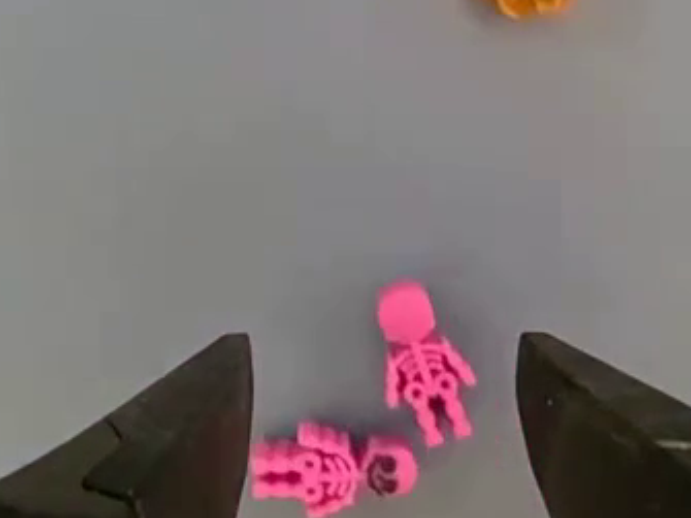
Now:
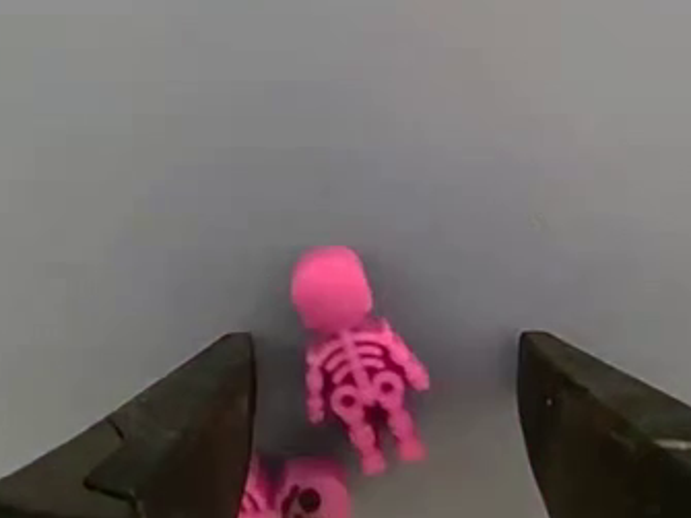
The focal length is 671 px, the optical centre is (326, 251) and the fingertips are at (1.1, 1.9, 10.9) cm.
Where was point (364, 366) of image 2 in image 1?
[429, 368]
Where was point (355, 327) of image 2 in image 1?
[423, 340]
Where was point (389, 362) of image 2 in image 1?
[447, 365]
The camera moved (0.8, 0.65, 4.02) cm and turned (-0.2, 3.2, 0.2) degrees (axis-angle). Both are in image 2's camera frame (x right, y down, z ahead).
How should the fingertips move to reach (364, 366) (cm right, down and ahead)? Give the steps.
Match in image 1: (429, 368)
Lens distortion: small
Corrected for the turn = (429, 368) rotated by (0.2, -3.2, -0.2) degrees = (391, 364)
Parallax in x = 391 − 364 = 27 px
Pixels from centre = 391 − 326 = 65 px
Depth = (focal length × move right − pixels from centre × move ahead) / parallax = (671 × 0.8 − 65 × 4.02) / 27 = (536.8 − 261.3) / 27 = 275.5 / 27 = 10.2 cm
Right of the camera = (x − centre x) × depth / focal length = (364 − 326) × 10.2 / 671 = 0.6 cm
Down from the camera = (y − centre y) × depth / focal length = (366 − 251) × 10.2 / 671 = 1.7 cm
From the fingertips = (right, down, depth) − fingertips = (0.6, 1.7, 10.2) − (1.1, 1.9, 10.9) = (-0.5, -0.2, -0.7) cm
Would the fingertips close on that exact spot? yes
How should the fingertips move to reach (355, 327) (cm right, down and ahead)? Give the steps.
Match in image 1: (423, 340)
Lens distortion: small
Corrected for the turn = (423, 340) rotated by (0.2, -3.2, -0.2) degrees = (385, 337)
Parallax in x = 385 − 355 = 30 px
Pixels from centre = 385 − 326 = 59 px
Depth = (focal length × move right − pixels from centre × move ahead) / parallax = (671 × 0.8 − 59 × 4.02) / 30 = (536.8 − 237.18) / 30 = 299.62 / 30 = 10.0 cm
Right of the camera = (x − centre x) × depth / focal length = (355 − 326) × 10.0 / 671 = 0.4 cm
Down from the camera = (y − centre y) × depth / focal length = (327 − 251) × 10.0 / 671 = 1.1 cm
From the fingertips = (right, down, depth) − fingertips = (0.4, 1.1, 10.0) − (1.1, 1.9, 10.9) = (-0.7, -0.8, -0.9) cm
Would the fingertips close on that exact spot? yes
